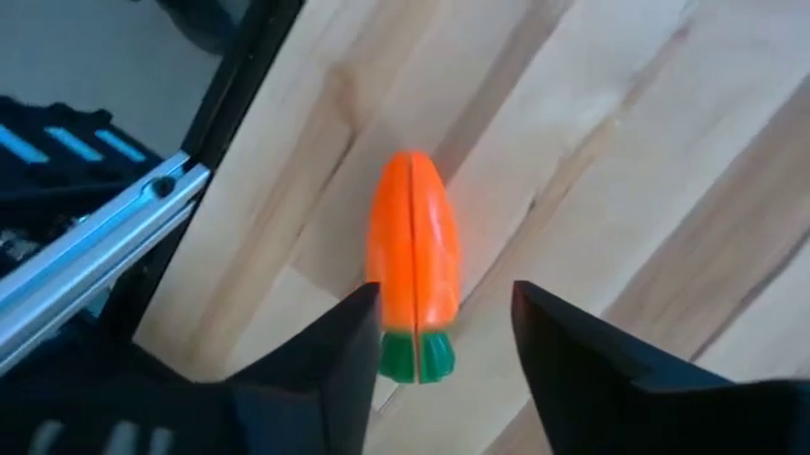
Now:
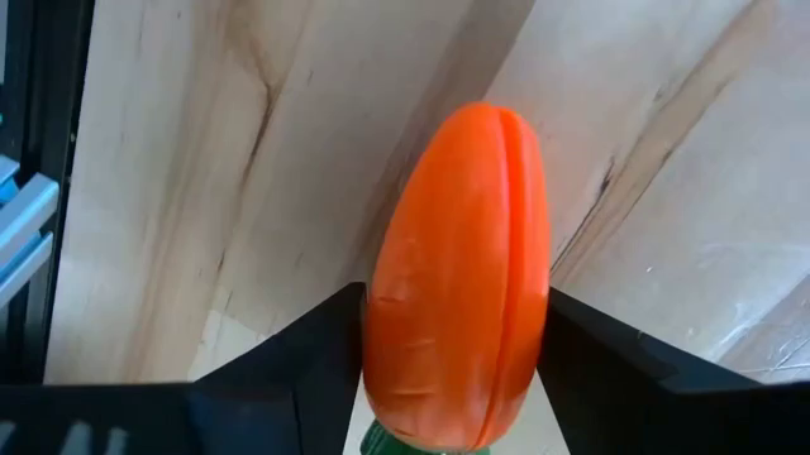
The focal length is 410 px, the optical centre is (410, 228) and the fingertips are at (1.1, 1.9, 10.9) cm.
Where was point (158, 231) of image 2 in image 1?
[263, 208]
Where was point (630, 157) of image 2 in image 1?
[546, 191]
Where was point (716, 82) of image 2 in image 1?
[588, 156]
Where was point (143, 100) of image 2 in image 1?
[276, 130]
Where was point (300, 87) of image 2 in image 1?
[371, 132]
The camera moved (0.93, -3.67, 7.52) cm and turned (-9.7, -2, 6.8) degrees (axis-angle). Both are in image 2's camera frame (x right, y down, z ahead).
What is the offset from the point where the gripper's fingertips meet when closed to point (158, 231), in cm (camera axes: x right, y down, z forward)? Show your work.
Same point in image 1: (263, 208)
Lens distortion: small
With the camera's turn undone = (263, 208) rotated by (9.7, 2, -6.8) degrees = (271, 155)
Shift in x = 271 - 158 = 113 px
Pixels from centre = 271 - 410 = -139 px
Depth = (focal length · move right - pixels from centre · move ahead) / shift = (410 · 0.93 - (-139) · 7.52) / 113 = (381.3 - (-1045.28)) / 113 = 1426.58 / 113 = 12.6 cm
Right of the camera = (x - centre x) · depth / focal length = (158 - 410) · 12.6 / 410 = -7.7 cm
Down from the camera = (y - centre y) · depth / focal length = (231 - 228) · 12.6 / 410 = 0.1 cm
From the fingertips = (right, down, depth) - fingertips = (-7.7, 0.1, 12.6) - (1.1, 1.9, 10.9) = (-8.8, -1.8, 1.7) cm
Between the fingers? no
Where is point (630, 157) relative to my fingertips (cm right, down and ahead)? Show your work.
Same point in image 1: (546, 191)
Lens distortion: small
With the camera's turn undone = (546, 191) rotated by (9.7, 2, -6.8) degrees = (557, 101)
Shift in x = 557 - 630 = -73 px
Pixels from centre = 557 - 410 = 147 px
Depth = (focal length · move right - pixels from centre · move ahead) / shift = (410 · 0.93 - 147 · 7.52) / (-73) = (381.3 - 1105.44) / (-73) = -724.14 / (-73) = 9.9 cm
Right of the camera = (x - centre x) · depth / focal length = (630 - 410) · 9.9 / 410 = 5.3 cm
Down from the camera = (y - centre y) · depth / focal length = (157 - 228) · 9.9 / 410 = -1.7 cm
From the fingertips = (right, down, depth) - fingertips = (5.3, -1.7, 9.9) - (1.1, 1.9, 10.9) = (4.2, -3.6, -1.0) cm
Between the fingers? no
